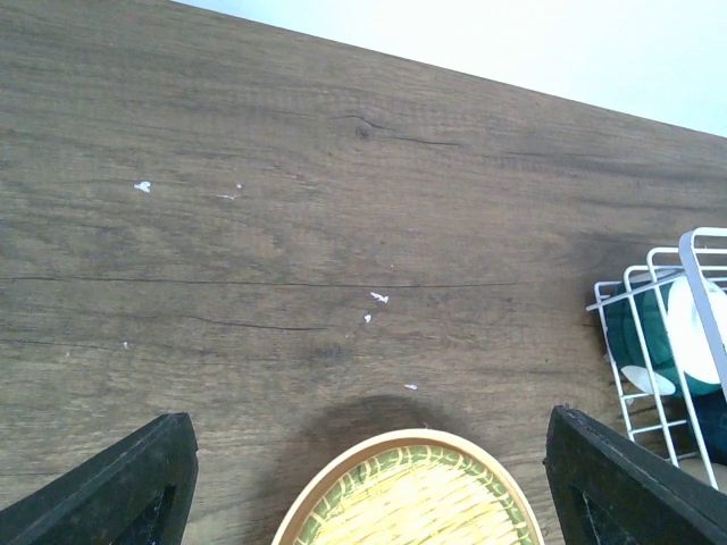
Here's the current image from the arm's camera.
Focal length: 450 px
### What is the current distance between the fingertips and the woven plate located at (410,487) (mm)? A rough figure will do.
223 mm

